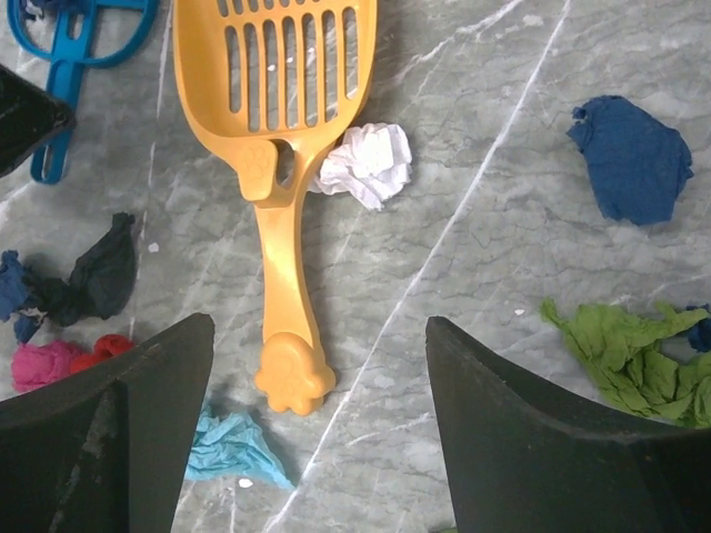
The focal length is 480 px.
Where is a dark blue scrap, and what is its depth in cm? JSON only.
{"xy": [636, 150], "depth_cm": 19.0}
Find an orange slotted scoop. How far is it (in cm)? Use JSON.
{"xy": [239, 99], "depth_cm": 26.6}
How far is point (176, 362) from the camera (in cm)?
11.6
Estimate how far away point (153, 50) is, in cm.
28.1
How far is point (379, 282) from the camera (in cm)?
24.4
